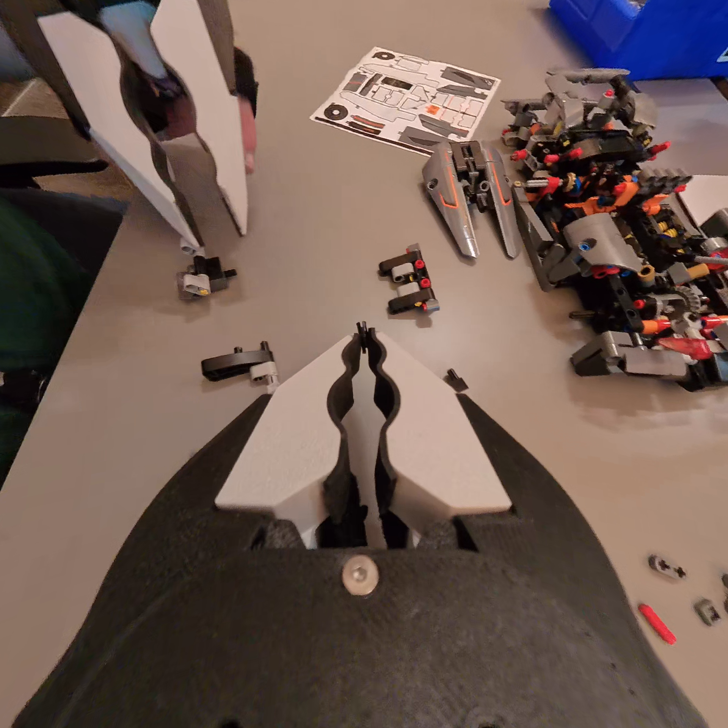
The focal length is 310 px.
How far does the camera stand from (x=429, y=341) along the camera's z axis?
203 millimetres

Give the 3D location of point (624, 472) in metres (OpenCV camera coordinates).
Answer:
(0.147, 0.061, 0.172)

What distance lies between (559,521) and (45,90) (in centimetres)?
255.1

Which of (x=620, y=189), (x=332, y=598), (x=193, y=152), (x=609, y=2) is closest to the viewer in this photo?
(x=332, y=598)

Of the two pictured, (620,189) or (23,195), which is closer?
(620,189)

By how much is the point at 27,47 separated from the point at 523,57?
457 millimetres

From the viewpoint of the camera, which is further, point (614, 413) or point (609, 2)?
point (609, 2)

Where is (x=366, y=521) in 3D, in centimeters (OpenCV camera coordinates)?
(0.1, 8.2, 15.9)

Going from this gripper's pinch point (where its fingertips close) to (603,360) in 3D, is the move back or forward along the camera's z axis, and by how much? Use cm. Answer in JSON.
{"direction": "forward", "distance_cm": 2.1}

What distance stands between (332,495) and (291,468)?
0.01 m

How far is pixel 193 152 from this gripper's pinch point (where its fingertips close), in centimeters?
25.9

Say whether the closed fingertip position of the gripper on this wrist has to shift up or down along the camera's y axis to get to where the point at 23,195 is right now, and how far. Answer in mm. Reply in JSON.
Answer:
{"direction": "up", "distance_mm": 158}

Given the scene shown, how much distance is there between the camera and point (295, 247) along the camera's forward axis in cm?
23.2

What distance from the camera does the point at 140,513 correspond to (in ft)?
0.51

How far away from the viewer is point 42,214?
0.30m

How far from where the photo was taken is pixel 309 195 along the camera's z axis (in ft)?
0.83

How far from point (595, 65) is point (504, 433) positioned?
0.51m

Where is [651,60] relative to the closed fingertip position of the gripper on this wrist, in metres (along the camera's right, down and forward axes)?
(0.305, -0.308, 0.172)

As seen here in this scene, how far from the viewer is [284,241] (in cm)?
23.4

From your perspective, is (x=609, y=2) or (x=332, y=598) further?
(x=609, y=2)

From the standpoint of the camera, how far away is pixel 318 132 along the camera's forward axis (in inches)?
11.38

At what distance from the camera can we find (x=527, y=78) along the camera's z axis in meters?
0.34

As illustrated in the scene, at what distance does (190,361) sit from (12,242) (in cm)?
12.7

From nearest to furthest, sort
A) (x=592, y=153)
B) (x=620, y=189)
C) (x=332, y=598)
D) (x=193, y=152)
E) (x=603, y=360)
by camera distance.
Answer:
(x=332, y=598) < (x=603, y=360) < (x=620, y=189) < (x=592, y=153) < (x=193, y=152)

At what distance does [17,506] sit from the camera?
0.510ft

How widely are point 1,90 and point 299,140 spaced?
232.3cm

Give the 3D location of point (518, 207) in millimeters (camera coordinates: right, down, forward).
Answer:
(124, -125, 244)
